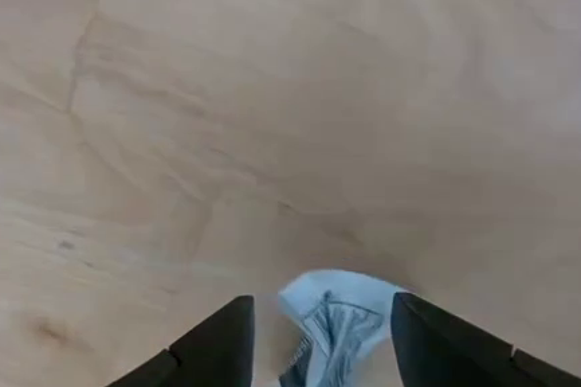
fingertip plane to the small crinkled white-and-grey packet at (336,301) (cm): 1.0
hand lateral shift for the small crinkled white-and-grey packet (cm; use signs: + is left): -0.5
